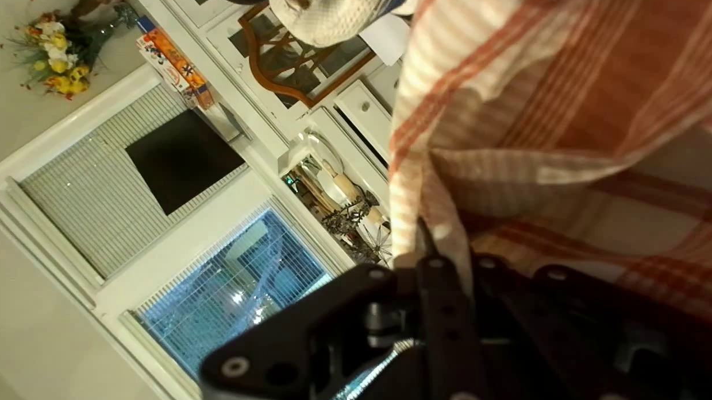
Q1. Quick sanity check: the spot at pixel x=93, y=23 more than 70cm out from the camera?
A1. yes

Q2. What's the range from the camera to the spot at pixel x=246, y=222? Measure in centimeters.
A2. I'd estimate 181cm.

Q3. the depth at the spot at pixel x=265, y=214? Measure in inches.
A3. 73in.

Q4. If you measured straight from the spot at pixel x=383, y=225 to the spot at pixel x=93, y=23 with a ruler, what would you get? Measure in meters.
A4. They're about 1.44m apart.

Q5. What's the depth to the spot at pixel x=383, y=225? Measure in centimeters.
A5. 178cm.

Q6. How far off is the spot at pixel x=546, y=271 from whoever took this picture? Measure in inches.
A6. Looks like 5in.

